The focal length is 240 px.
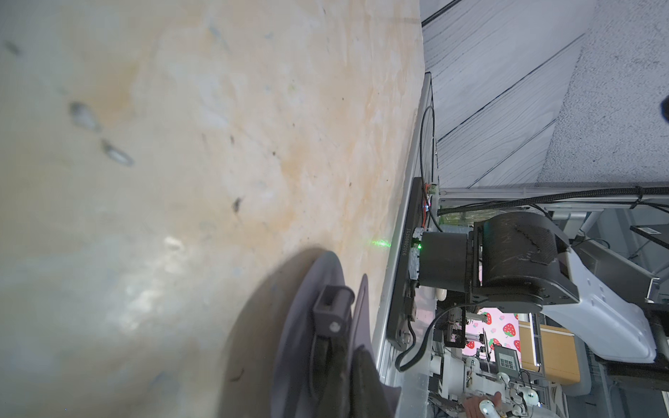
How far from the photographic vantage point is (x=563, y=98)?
1.293 ft

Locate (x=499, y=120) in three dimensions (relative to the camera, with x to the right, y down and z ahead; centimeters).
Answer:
(31.5, -15.8, 45.3)

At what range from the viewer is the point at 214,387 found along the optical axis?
6.7 cm

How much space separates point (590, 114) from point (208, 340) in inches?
23.65

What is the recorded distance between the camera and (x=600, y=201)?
46.6 cm

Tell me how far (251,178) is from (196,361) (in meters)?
0.050

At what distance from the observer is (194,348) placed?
0.203ft

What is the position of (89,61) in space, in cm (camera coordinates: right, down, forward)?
(-4.2, -2.4, 4.5)

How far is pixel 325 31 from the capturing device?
0.371ft

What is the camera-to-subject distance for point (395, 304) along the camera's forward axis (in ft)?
0.741

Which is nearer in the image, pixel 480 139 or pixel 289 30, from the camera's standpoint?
pixel 289 30

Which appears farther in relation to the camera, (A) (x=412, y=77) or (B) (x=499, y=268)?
(A) (x=412, y=77)

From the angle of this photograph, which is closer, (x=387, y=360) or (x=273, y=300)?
(x=273, y=300)

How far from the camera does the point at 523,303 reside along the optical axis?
8.04 inches

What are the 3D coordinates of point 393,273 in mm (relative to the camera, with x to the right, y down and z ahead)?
(60, 61, 233)

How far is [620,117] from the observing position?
1.254ft

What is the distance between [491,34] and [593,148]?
0.948 feet

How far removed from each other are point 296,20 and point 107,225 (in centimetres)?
8.9

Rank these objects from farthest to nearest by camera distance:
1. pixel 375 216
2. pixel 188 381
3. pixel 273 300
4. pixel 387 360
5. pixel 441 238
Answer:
pixel 441 238 > pixel 387 360 > pixel 375 216 > pixel 273 300 > pixel 188 381

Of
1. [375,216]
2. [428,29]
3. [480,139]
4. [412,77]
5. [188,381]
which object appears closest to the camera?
[188,381]

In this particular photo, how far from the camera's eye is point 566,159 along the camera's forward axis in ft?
1.517

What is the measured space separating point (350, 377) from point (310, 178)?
0.238 ft

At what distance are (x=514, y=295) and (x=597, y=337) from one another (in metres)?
0.126
